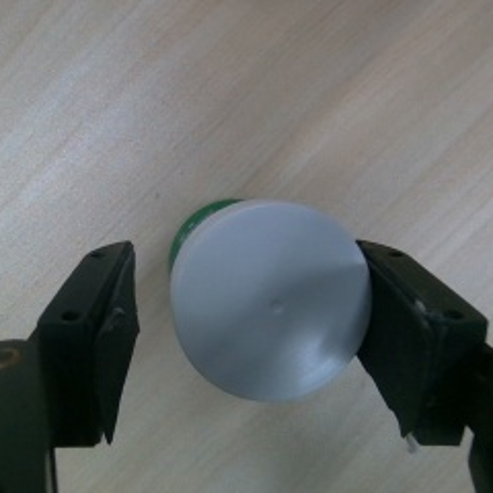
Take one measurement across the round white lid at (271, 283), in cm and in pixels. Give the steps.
Physical size ≈ 4.0 cm
Opposite edges: (271, 200), (271, 399)
Size in pixels = 399 − 200 = 199 px
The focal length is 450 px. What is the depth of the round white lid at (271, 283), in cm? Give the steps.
Distance from the camera = focal length × physical size / size in pixels = 450 × 4.0 / 199 = 9.0 cm
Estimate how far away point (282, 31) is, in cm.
13.3
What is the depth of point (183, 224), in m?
0.138
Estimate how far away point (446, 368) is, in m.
0.070
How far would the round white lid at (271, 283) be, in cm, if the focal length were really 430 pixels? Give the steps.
Distance from the camera = focal length × physical size / size in pixels = 430 × 4.0 / 199 = 8.6 cm
